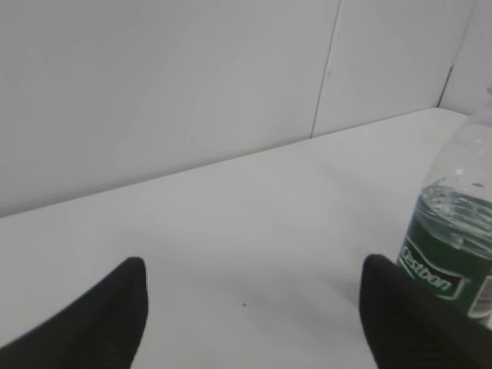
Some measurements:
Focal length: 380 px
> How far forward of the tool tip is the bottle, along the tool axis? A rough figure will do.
73 mm.
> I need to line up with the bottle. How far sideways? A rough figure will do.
102 mm to the right.
